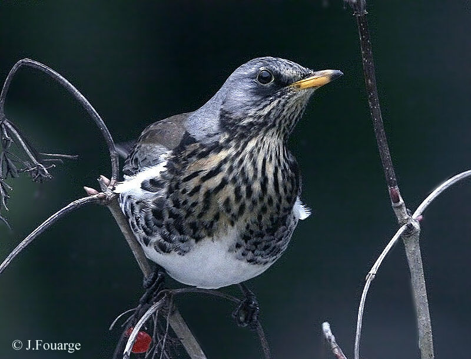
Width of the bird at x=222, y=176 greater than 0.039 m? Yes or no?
yes
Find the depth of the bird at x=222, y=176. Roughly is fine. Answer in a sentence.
The bird at x=222, y=176 is at a depth of 0.54 m.
